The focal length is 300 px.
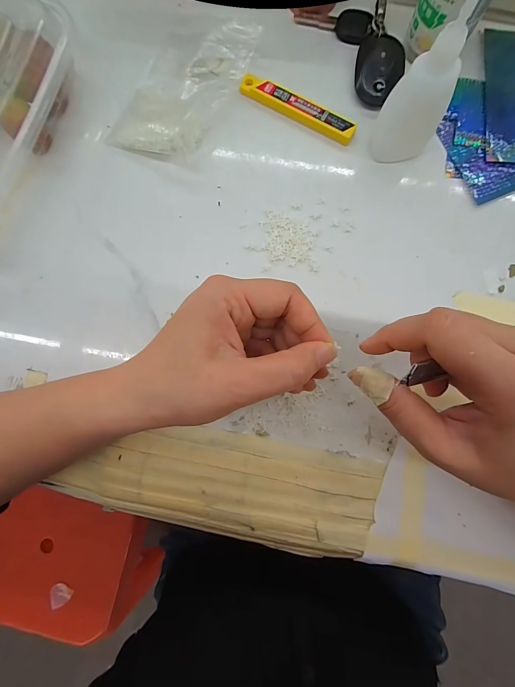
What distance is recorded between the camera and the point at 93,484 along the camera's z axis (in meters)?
0.22

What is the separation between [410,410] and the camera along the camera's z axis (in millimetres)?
148

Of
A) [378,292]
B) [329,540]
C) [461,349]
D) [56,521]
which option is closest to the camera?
[461,349]

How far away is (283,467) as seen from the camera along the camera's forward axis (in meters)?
0.21

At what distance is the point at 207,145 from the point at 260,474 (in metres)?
0.26

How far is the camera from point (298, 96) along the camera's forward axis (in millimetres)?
244

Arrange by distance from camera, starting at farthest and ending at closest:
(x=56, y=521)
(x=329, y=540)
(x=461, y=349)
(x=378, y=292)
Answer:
(x=56, y=521)
(x=378, y=292)
(x=329, y=540)
(x=461, y=349)

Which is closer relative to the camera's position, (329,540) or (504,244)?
(329,540)

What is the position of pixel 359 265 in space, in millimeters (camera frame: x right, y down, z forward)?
(79, -61, 233)

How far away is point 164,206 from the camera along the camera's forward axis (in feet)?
0.81

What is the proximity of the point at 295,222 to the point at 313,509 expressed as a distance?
0.698ft

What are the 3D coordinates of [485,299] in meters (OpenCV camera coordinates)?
(0.172, -0.033, 0.226)

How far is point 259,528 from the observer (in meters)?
0.21

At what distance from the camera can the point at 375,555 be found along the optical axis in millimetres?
206

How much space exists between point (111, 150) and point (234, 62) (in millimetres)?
123

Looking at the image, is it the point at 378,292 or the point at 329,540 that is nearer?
the point at 329,540

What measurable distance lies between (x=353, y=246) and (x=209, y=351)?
0.15 meters

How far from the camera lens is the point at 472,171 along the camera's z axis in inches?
9.37

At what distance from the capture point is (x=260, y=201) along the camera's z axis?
0.792ft

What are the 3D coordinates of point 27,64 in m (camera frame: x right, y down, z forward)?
(-0.169, -0.204, 0.219)

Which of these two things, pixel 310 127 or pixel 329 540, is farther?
pixel 310 127

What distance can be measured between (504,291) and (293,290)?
179 mm
